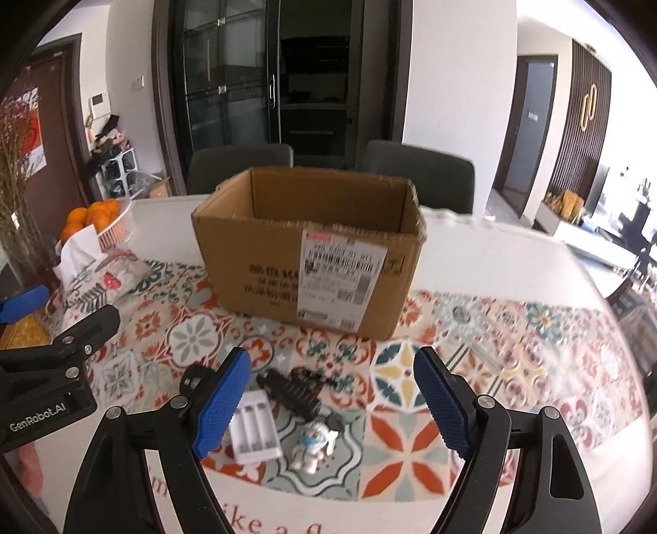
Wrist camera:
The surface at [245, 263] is 4 inches above the table.
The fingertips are 6 inches off the table.
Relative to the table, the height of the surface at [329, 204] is 4 inches.
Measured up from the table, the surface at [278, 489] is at 0 inches.
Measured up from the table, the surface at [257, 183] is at 5 inches.
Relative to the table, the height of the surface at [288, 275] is 4 inches.
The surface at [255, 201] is 4 inches above the table.
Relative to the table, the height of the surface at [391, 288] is 4 inches.
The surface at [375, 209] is 4 inches above the table.
